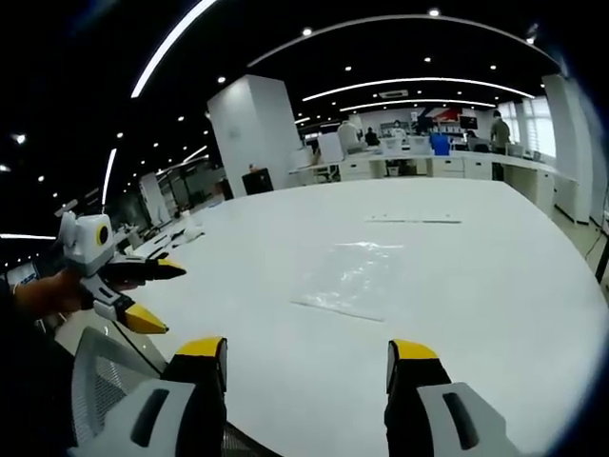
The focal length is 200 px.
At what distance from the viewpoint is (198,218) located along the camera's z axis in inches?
51.74

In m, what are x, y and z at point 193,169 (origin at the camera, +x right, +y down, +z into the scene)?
(-3.411, -2.224, 5.142)

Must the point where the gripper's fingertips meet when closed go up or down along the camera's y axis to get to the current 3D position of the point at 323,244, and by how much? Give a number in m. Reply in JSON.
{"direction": "up", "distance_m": 0.052}

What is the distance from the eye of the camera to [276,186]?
2.637 metres

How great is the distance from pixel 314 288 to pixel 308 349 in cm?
13.6

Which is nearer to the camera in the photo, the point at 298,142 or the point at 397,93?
the point at 298,142

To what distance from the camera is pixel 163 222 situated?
4.753 m

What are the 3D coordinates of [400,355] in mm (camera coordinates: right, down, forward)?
(50, 59, 86)

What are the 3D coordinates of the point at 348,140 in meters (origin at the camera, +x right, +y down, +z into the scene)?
(0.842, -2.010, 3.511)

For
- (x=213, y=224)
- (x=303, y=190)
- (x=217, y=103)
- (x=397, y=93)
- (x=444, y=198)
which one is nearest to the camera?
(x=444, y=198)

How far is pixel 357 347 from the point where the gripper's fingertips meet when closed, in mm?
146

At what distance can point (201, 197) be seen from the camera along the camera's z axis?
17.470ft

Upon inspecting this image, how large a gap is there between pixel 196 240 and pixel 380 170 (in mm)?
2738

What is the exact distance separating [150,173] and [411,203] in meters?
6.382

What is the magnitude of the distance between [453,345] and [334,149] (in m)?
2.443

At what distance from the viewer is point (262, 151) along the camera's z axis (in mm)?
2442

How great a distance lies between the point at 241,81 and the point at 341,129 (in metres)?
2.127

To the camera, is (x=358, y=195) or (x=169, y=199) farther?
(x=169, y=199)

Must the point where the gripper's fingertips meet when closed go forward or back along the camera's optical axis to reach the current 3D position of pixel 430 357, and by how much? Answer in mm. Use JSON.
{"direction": "back", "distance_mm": 49}

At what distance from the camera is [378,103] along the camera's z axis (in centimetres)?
456.2

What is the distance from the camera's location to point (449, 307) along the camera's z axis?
23.5 cm

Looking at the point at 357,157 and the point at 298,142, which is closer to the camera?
the point at 357,157

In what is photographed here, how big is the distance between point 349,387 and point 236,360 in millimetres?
166

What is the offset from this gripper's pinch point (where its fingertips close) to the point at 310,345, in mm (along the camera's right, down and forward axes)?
(-4, 87, 127)

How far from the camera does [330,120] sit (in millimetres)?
5188

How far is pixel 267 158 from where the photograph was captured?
2.459m

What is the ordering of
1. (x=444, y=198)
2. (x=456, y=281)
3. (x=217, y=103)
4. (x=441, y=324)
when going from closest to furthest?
(x=441, y=324), (x=456, y=281), (x=444, y=198), (x=217, y=103)
